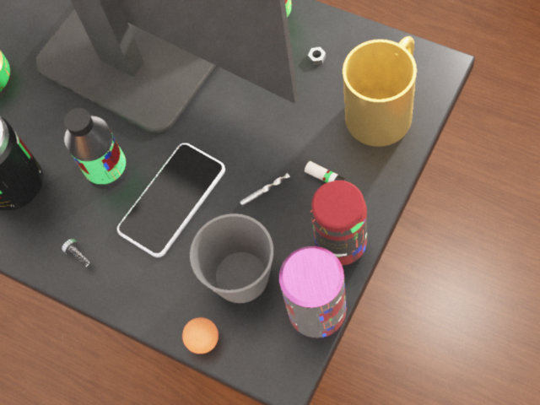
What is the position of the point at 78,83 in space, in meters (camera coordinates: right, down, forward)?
(-0.251, -0.155, 1.165)

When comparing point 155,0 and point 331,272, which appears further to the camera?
point 155,0

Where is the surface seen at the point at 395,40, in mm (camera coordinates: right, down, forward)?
(162, -209, 1155)

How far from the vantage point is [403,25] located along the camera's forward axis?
83.97 inches

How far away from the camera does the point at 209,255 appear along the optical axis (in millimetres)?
1021

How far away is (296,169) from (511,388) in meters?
0.900

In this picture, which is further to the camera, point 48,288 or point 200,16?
point 48,288

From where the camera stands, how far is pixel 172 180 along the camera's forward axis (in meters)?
1.095

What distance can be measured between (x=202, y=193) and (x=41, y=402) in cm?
95.4

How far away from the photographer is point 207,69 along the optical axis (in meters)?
1.154

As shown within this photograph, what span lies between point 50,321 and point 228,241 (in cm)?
100.4

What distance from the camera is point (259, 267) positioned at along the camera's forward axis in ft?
3.419

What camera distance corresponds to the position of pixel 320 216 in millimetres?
941

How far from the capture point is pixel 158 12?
3.339ft

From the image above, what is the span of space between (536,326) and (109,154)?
109.5 cm

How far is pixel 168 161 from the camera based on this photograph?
43.58 inches

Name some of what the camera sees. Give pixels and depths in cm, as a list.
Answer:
- cup [233, 256]: 105.1 cm
- bottle [94, 149]: 102.5 cm

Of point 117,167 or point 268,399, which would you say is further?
point 117,167
